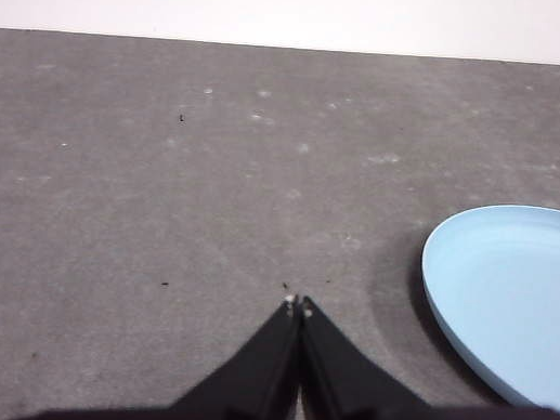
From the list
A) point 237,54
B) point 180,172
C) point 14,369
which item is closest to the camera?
point 14,369

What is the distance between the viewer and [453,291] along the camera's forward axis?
1.004 ft

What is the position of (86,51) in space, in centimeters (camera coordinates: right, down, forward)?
(-24.5, -20.1, 63.9)

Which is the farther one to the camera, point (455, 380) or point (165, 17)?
point (165, 17)

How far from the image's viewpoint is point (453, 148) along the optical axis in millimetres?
508

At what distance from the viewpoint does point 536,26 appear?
0.792 meters

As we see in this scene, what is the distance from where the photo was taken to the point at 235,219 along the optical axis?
36.4cm

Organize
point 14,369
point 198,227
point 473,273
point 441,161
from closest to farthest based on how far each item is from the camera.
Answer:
point 14,369
point 473,273
point 198,227
point 441,161

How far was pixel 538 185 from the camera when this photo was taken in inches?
17.95

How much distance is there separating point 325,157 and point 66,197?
8.81 inches

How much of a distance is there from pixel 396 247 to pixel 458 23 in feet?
1.851

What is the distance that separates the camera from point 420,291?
1.035ft

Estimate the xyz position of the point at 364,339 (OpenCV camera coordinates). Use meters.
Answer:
(0.048, 0.074, 0.277)

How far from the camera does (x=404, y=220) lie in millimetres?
385

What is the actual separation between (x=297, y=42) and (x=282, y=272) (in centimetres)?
53.0

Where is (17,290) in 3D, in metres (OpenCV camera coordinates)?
(-0.148, 0.046, 0.284)

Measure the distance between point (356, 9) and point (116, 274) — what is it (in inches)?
23.42

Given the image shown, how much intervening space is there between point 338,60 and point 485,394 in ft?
1.875

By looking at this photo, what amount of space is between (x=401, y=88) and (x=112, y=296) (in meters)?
0.494

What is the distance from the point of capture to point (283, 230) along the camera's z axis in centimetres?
35.8

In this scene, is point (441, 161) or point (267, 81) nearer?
point (441, 161)

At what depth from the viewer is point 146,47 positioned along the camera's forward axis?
682mm
